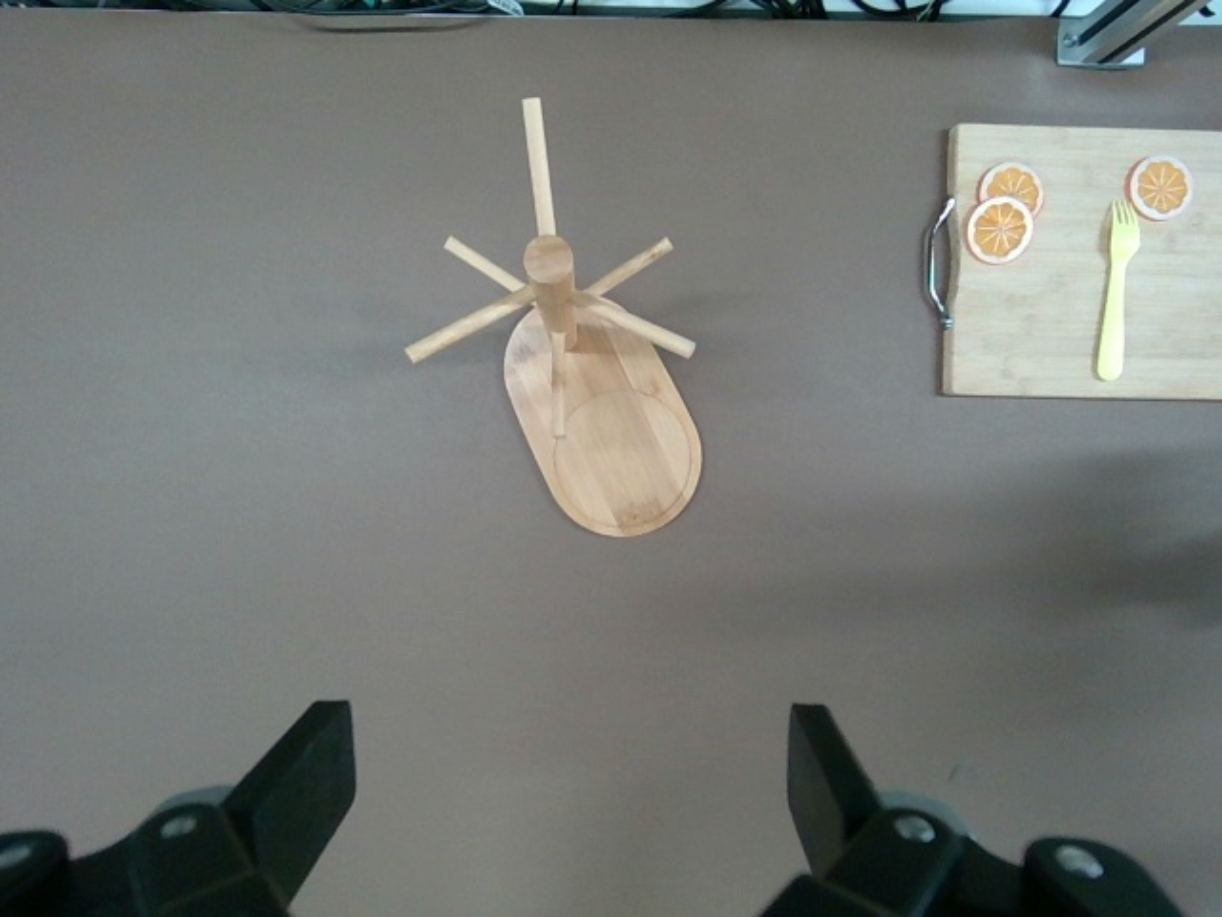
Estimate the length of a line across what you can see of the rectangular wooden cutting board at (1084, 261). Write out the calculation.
Physical size ≈ 23.7 cm
Edge pixels: (1082, 395), (1086, 128)
Size in the image = √((1086 − 1082)² + (395 − 128)²) = 267 px
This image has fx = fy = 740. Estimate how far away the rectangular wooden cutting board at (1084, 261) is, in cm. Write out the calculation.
Depth = focal length × physical size / size in the image = 740 × 23.7 / 267 = 65.7 cm
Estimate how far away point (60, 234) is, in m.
0.623
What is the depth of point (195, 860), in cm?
9.8
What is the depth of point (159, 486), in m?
0.635
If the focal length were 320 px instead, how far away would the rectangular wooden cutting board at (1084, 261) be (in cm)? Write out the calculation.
Depth = focal length × physical size / size in the image = 320 × 23.7 / 267 = 28.4 cm
